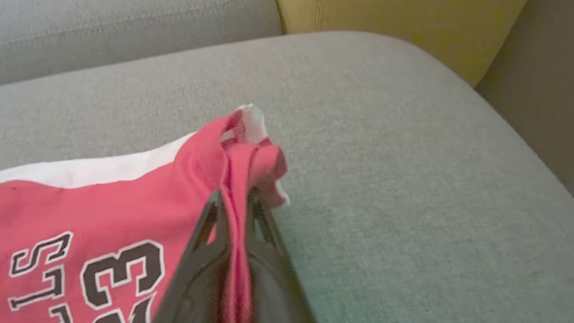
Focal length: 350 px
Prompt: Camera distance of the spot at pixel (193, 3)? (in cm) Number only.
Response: 41.4

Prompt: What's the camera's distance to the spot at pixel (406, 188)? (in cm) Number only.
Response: 20.7

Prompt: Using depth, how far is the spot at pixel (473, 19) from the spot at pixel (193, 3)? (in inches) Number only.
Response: 13.6

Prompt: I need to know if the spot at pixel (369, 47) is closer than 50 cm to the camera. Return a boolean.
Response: True

